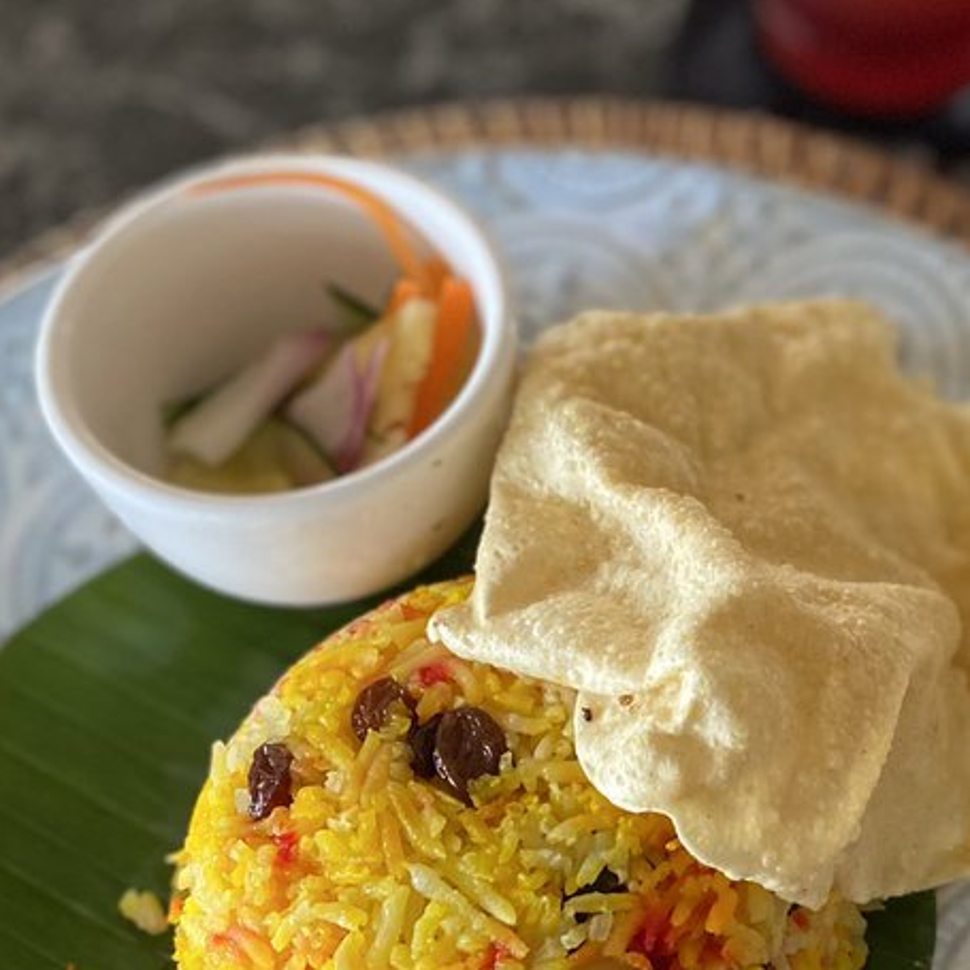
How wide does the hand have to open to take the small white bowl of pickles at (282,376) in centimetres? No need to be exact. 8
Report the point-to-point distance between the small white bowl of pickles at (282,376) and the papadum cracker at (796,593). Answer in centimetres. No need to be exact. 11
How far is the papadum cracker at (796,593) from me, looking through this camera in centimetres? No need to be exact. 42
